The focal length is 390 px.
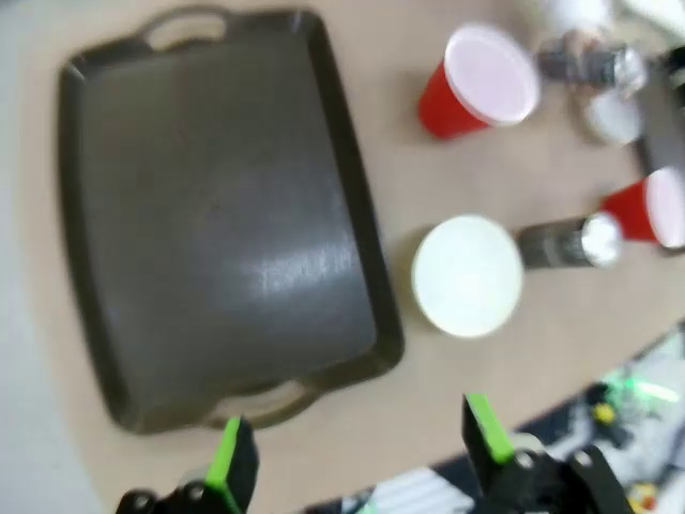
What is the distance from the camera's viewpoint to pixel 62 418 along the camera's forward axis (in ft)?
0.952

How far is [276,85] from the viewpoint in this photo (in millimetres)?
355

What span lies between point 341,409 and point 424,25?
450mm

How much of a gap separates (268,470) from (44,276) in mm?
285

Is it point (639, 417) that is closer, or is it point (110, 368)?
point (110, 368)

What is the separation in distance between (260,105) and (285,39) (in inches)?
3.22

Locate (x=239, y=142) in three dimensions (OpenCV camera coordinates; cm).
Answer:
(-8.8, -11.4, 34.2)

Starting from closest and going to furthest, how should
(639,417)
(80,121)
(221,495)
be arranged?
(221,495) → (80,121) → (639,417)

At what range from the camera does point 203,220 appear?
0.330m

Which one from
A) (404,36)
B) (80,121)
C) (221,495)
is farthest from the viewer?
(404,36)

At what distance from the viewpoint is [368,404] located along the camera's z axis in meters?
0.382

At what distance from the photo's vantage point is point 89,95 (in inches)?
11.84

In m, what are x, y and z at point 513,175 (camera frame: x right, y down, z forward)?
(0.211, -0.107, 0.417)

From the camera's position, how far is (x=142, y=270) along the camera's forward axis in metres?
0.314

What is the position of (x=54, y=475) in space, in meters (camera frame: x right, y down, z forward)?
(-0.286, 0.215, 0.279)

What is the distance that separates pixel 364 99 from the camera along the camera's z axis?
0.384 m

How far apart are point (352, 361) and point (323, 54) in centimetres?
30.6

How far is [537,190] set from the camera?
42.2 cm

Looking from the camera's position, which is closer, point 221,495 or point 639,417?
point 221,495

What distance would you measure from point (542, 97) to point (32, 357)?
0.661 m

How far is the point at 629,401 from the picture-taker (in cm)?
61.3

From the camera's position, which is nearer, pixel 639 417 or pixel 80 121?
pixel 80 121

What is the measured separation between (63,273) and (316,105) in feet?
0.962
